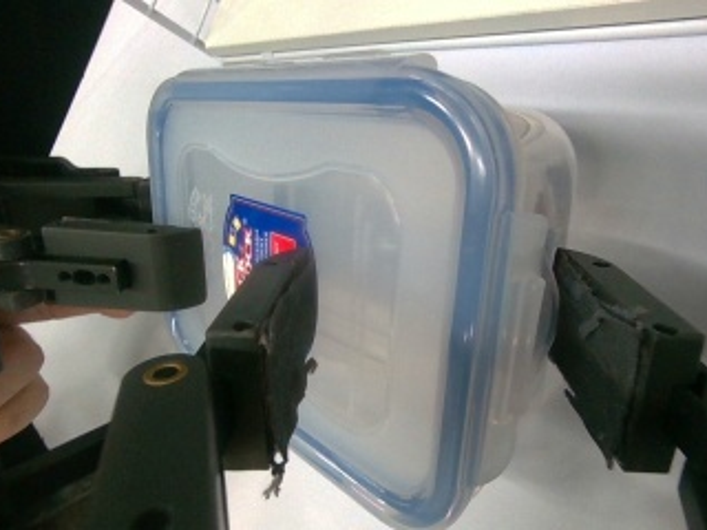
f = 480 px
Operator: please estimate depth for the surface at (405, 268)
Use cm.
Robot: 7.8
Operator: how far away is the surface at (560, 60) from the surface at (476, 473)
Use cm.
Robot: 13.0
Operator: Along the viewing direction, how far away is the surface at (436, 126)? Use cm.
Robot: 7.0
Operator: Measure the surface at (405, 268) to the surface at (672, 78), straight line. Use cm.
Robot: 10.5
